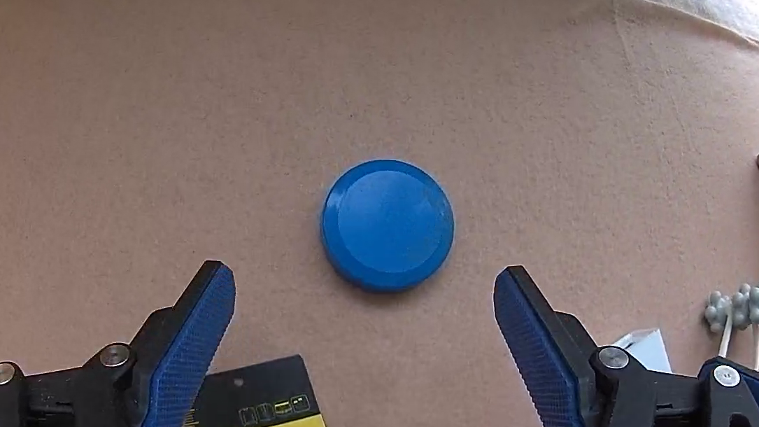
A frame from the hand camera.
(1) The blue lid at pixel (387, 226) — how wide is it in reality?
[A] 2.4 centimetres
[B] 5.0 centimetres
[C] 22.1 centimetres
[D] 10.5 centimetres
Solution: B
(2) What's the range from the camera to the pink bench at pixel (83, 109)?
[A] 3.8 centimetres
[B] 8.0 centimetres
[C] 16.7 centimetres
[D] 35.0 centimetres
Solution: C
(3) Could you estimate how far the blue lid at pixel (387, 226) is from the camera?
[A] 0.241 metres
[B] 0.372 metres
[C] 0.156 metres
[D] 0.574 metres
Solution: C
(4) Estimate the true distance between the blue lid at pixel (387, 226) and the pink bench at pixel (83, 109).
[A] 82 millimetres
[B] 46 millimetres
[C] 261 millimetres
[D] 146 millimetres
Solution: D
